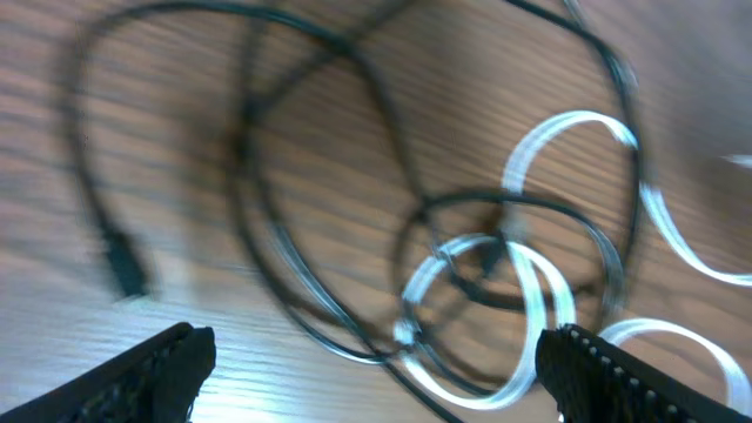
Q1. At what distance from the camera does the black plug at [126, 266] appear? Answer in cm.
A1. That's 14.3 cm.

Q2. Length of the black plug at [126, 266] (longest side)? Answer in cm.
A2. I'd put the black plug at [126, 266] at 2.7 cm.

